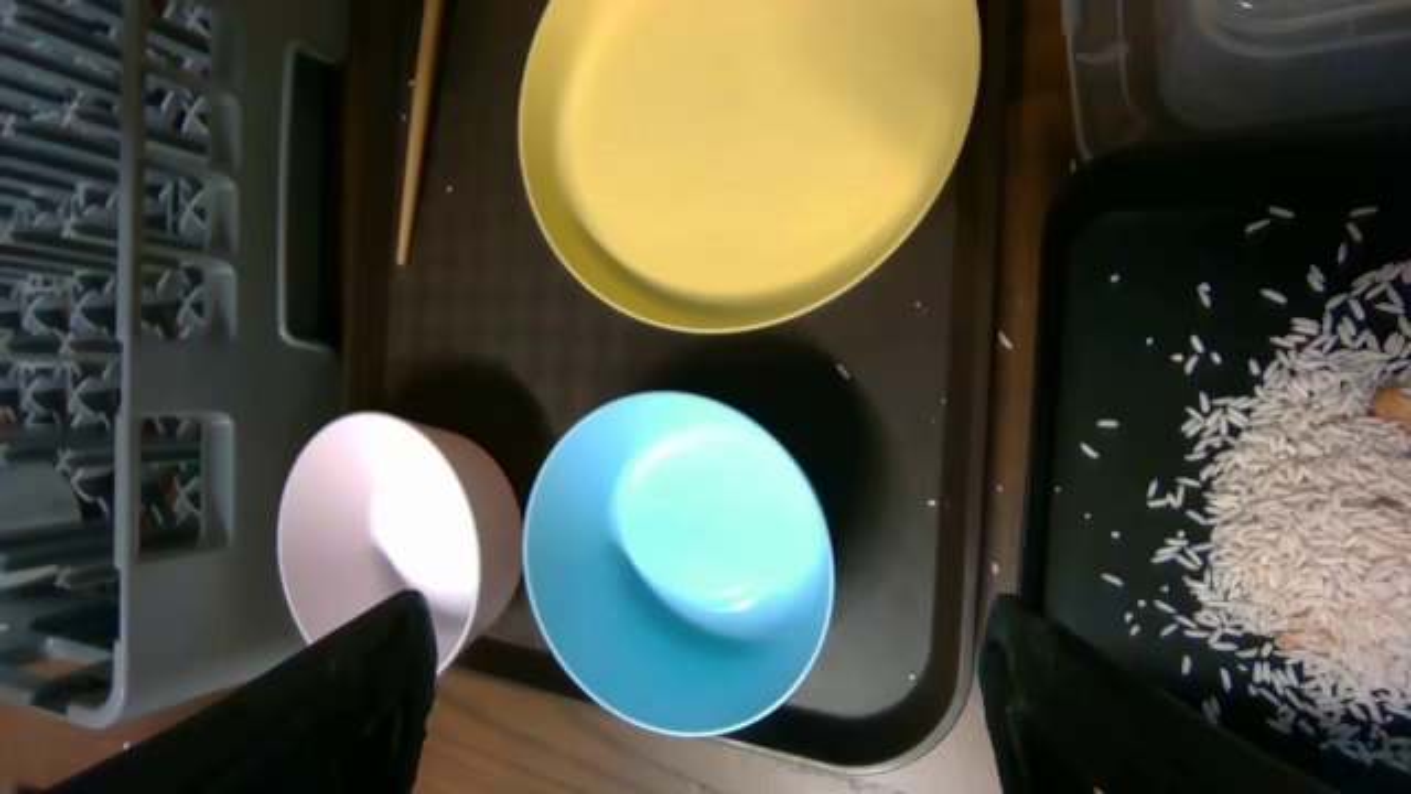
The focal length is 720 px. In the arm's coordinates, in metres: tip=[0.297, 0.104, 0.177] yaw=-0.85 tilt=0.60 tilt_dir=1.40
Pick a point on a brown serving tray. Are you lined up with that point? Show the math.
Brown serving tray: at (488, 349)
Where the gripper would land if lowered straight down: (897, 500)
Error right in the picture: about -0.189 m
Error up in the picture: about 0.062 m
Picture right, in the arm's axes = (cos(yaw), sin(yaw)) = (cos(-0.85), sin(-0.85)) = (0.660, -0.751)
Picture up, in the arm's axes = (-sin(yaw), cos(yaw)) = (0.751, 0.660)
Move = error right * picture right + error up * picture up = -0.189 * (0.660, -0.751) + 0.062 * (0.751, 0.660) = (-0.078, 0.183) m
Target = tip + move = (0.297, 0.104) + (-0.078, 0.183) = (0.219, 0.287) m
Length of the move = sqrt((-0.078)^2 + 0.183^2) = 0.199 m
Lined up (within 0.02 m)? 0.199 >= 0.02, so no
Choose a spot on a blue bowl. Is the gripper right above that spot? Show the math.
Blue bowl: at (677, 552)
Where the gripper would land if lowered straight down: (897, 500)
Error right in the picture: about -0.089 m
Error up in the picture: about -0.026 m
Picture right, in the arm's axes = (cos(yaw), sin(yaw)) = (cos(-0.85), sin(-0.85)) = (0.660, -0.751)
Picture up, in the arm's axes = (-sin(yaw), cos(yaw)) = (0.751, 0.660)
Move = error right * picture right + error up * picture up = -0.089 * (0.660, -0.751) + (-0.026) * (0.751, 0.660) = (-0.078, 0.050) m
Target = tip + move = (0.297, 0.104) + (-0.078, 0.050) = (0.219, 0.154) m
Length of the move = sqrt((-0.078)^2 + 0.050^2) = 0.093 m
Lined up (within 0.02 m)? 0.093 >= 0.02, so no
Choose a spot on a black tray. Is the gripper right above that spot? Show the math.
Black tray: at (1154, 210)
Where the gripper would land if lowered straight down: (897, 500)
Error right in the picture: about 0.084 m
Error up in the picture: about 0.100 m
Picture right, in the arm's axes = (cos(yaw), sin(yaw)) = (cos(-0.85), sin(-0.85)) = (0.660, -0.751)
Picture up, in the arm's axes = (-sin(yaw), cos(yaw)) = (0.751, 0.660)
Move = error right * picture right + error up * picture up = 0.084 * (0.660, -0.751) + 0.100 * (0.751, 0.660) = (0.131, 0.003) m
Target = tip + move = (0.297, 0.104) + (0.131, 0.003) = (0.428, 0.107) m
Length of the move = sqrt(0.131^2 + 0.003^2) = 0.131 m
Lined up (within 0.02 m)? 0.131 >= 0.02, so no
